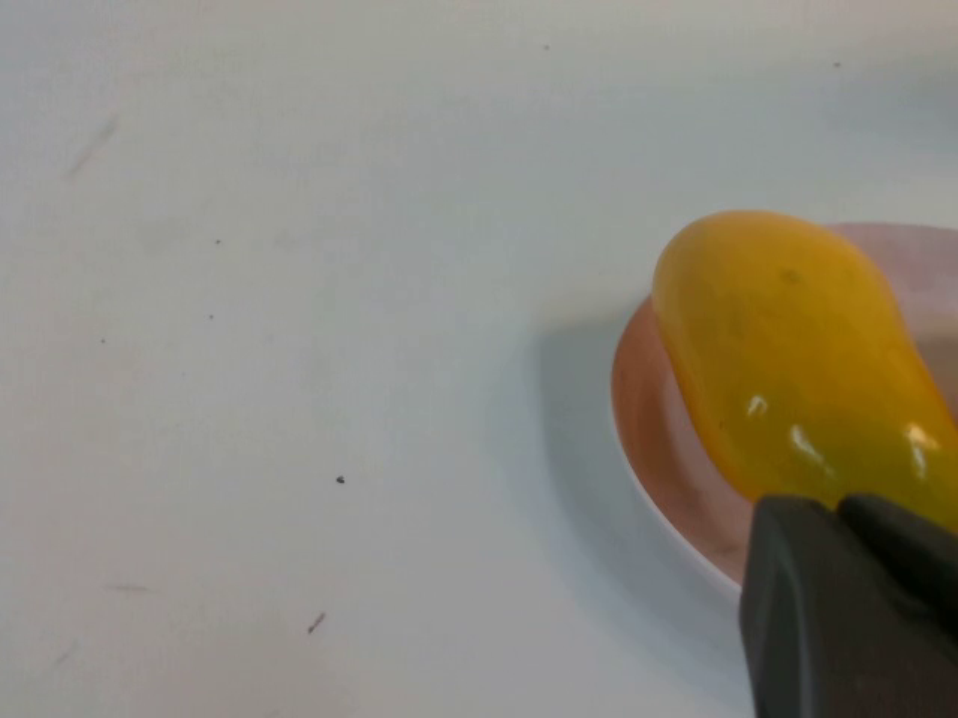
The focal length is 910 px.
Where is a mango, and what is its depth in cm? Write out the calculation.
Position in the image: (813, 400)
Endpoints: (700, 435), (909, 335)
Size in the image = √((909 − 700)² + (435 − 335)²) = 232 px
Actual size ≈ 5.8 cm
Distance = focal length × actual size / size in the image = 910 × 5.8 / 232 = 22.8 cm
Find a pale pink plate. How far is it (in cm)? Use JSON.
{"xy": [686, 492], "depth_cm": 26.8}
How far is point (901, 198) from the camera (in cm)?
38.2
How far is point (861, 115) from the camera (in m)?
0.435
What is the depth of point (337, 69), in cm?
50.4
